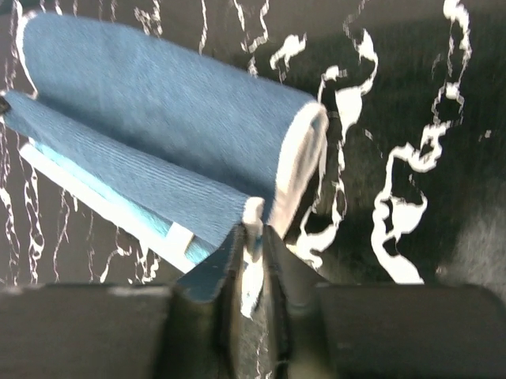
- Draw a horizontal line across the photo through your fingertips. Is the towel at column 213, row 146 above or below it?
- above
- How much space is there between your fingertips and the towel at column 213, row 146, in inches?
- 2.2 inches
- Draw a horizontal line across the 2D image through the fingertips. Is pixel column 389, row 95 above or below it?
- above
